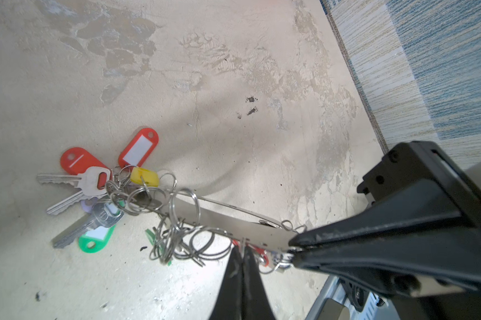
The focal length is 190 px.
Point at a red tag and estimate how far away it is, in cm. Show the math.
Position in the image: (133, 156)
Edges: (130, 142), (147, 156)
Span in pixels = √((147 − 130)² + (156 − 142)²) = 22 px
Physical span ≈ 2.3 cm
Depth = focal length × physical span ÷ span in pixels = 190 × 2.3 ÷ 22 = 19.9 cm
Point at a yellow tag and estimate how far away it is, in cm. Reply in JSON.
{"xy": [140, 173], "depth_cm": 18.9}
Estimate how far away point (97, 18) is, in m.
0.203
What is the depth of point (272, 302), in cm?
25.2
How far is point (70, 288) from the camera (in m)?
0.156
